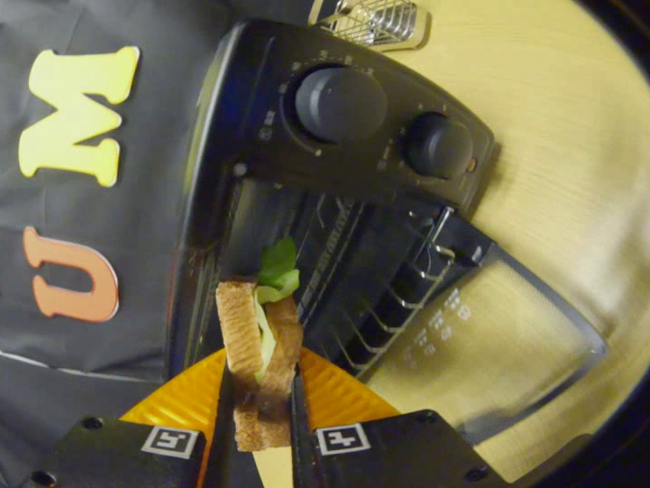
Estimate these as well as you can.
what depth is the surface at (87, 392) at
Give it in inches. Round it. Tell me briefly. About 24 inches.
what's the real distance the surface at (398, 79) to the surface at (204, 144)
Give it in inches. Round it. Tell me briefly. Straight line: 4 inches.
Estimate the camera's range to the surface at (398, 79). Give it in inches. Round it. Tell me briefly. Roughly 5 inches.
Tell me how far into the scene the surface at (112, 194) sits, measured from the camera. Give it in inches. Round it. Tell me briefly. About 19 inches.
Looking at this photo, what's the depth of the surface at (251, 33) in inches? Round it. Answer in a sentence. I'd say 3 inches.
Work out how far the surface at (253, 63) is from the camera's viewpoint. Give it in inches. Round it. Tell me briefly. 4 inches from the camera.
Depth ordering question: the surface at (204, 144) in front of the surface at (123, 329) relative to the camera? yes
